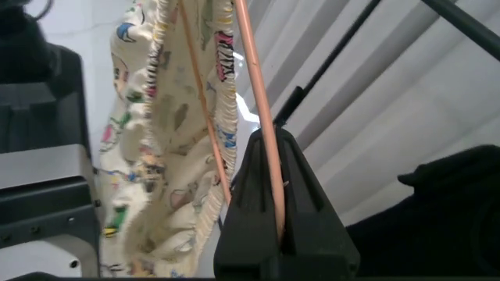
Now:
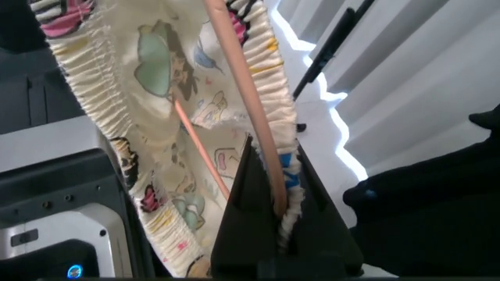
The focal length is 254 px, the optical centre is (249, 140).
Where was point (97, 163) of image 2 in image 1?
[73, 192]
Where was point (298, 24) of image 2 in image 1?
[249, 100]
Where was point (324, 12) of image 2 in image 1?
[274, 91]
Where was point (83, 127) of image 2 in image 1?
[65, 155]
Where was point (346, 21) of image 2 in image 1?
[296, 95]
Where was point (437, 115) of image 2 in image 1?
[371, 176]
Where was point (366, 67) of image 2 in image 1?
[310, 137]
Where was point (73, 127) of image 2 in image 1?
[55, 155]
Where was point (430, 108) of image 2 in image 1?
[364, 171]
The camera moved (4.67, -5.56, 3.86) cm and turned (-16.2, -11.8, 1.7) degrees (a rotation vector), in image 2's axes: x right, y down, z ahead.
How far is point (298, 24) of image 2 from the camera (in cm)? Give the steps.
Same point in image 1: (249, 100)
Lens distortion: small
Corrected for the turn = (249, 100) rotated by (16.2, 11.8, -1.7) degrees = (302, 18)
Parallax in y = 18 - 24 = -6 px, too small to triangulate
Estimated depth ≈ 143.3 cm
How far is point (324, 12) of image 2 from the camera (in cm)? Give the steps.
Same point in image 1: (274, 91)
Lens distortion: small
Corrected for the turn = (274, 91) rotated by (16.2, 11.8, -1.7) degrees = (332, 4)
Parallax in x = 332 - 324 = 8 px, too small to triangulate
Estimated depth ≈ 123.2 cm
